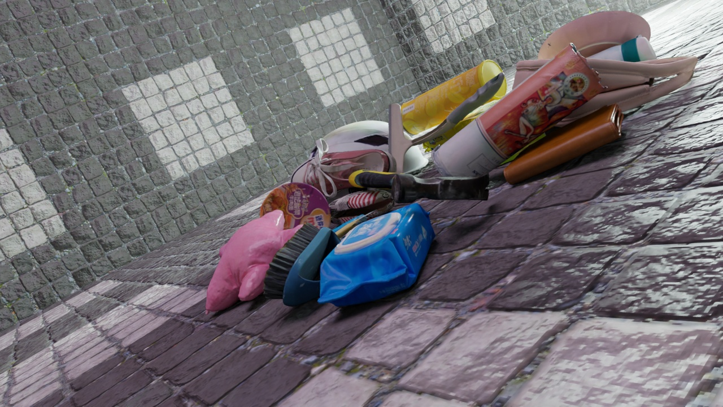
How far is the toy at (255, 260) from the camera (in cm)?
72.8
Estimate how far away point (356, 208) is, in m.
0.80
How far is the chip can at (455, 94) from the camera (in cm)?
96.9
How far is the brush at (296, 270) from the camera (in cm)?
57.9
